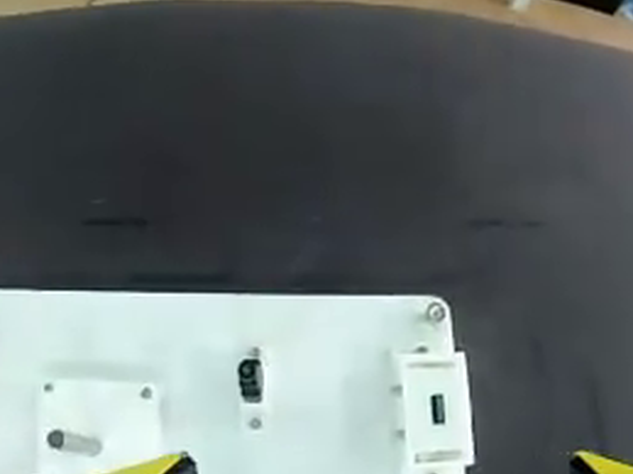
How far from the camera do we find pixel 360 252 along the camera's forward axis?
10.45 inches

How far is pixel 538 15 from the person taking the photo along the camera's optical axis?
133.8 centimetres

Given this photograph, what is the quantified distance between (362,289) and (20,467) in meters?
0.19

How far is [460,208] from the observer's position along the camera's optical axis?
0.28m

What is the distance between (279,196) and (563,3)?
1.53 m

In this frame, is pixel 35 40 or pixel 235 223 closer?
pixel 235 223

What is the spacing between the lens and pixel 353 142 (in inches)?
11.63

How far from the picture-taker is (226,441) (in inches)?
8.38

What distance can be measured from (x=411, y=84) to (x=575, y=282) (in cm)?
16.0

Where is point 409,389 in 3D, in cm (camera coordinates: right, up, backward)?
(3.8, -6.4, -20.8)

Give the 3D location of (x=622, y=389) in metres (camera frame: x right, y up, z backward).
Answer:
(0.167, -0.083, -0.240)

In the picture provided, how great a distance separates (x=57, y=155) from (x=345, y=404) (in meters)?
0.22

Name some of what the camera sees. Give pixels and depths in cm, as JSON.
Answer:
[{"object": "USB connector", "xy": [250, 375], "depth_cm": 21.3}, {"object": "board", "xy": [362, 348], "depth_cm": 23.5}]

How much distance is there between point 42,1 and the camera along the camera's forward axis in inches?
50.43

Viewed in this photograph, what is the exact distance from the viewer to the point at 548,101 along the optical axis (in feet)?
1.07

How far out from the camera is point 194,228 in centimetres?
26.5

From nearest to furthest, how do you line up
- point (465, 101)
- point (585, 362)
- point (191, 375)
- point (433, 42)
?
point (191, 375), point (585, 362), point (465, 101), point (433, 42)

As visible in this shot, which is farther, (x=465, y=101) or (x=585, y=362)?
(x=465, y=101)
